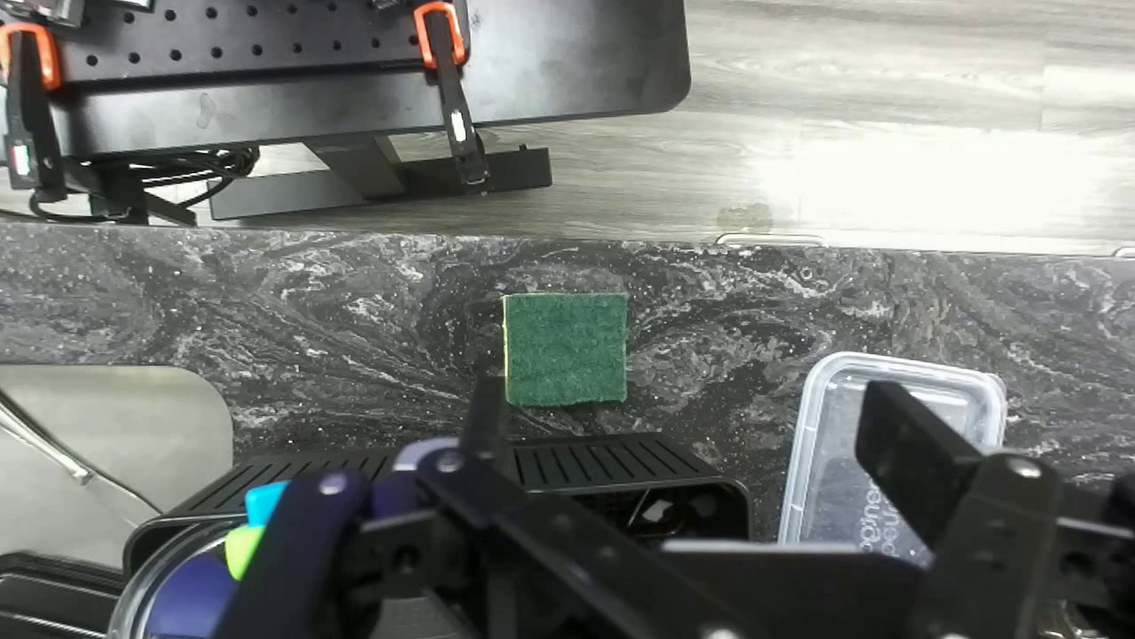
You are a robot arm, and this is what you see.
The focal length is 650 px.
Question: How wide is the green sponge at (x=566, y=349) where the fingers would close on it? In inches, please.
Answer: 3.2 inches

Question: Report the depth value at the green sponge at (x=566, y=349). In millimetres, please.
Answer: 430 millimetres

